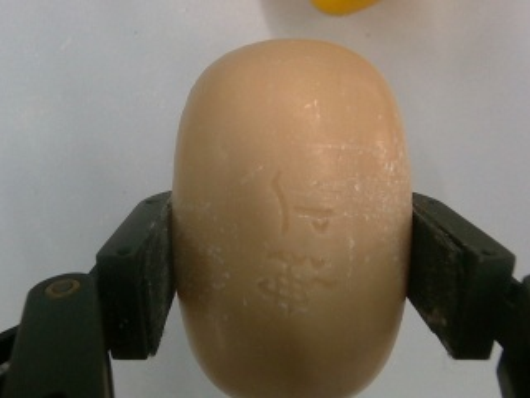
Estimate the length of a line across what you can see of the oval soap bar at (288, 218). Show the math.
Real size ≈ 5.0 cm
Opposite edges: (173, 218), (409, 218)
Size in the image = 409 - 173 = 236 px
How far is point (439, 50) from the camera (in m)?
0.16
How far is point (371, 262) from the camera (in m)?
0.07
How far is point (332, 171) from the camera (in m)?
0.07
